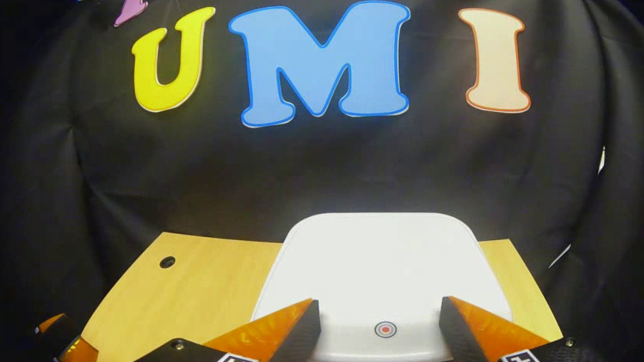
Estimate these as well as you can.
<question>does point column 400, row 86 sit closer to the lens than point column 351, row 195 does
Answer in JSON.</question>
<answer>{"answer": true}</answer>
<question>Point column 271, row 137 is how far from the camera, in cm? No need to be exact. Answer in JSON.</question>
<answer>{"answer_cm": 51}</answer>
<question>does the camera sit more than 26 cm from point column 494, row 181
Answer in JSON.</question>
<answer>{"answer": true}</answer>
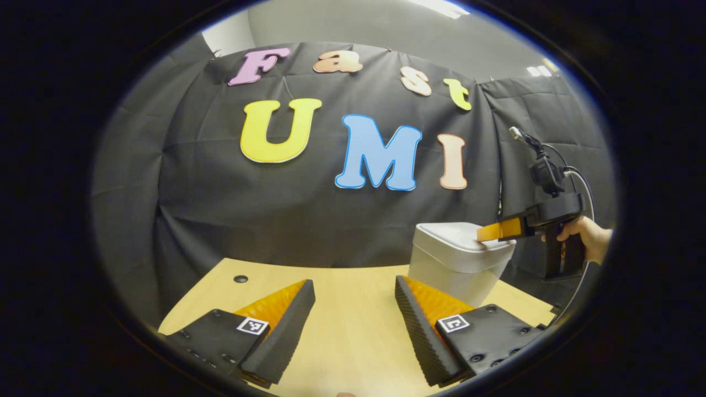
<question>does point column 327, row 129 sit closer to the lens than point column 454, row 143 does
Answer in JSON.</question>
<answer>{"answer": true}</answer>
<question>Point column 408, row 99 is how far from the camera, in cm? No need to be exact. Answer in JSON.</question>
<answer>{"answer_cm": 65}</answer>
<question>does the camera sit more than 100 cm from point column 333, row 288
Answer in JSON.</question>
<answer>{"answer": false}</answer>
